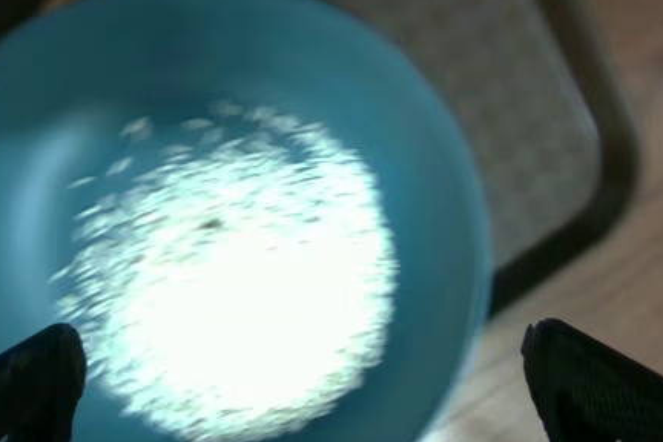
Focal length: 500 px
How much lateral travel brings the tool tip in line with the large blue bowl at (168, 45)? Use a full sentence. Answer: The side offset from the fingertips to the large blue bowl at (168, 45) works out to 0.052 meters to the left.
Where is the large blue bowl at (168, 45) vertically relative to where my hand is pointing, in the wrist camera image? Use a full sentence. Answer: In the tool frame, the up-or-down offset from the tool line to the large blue bowl at (168, 45) is 0.032 meters up.
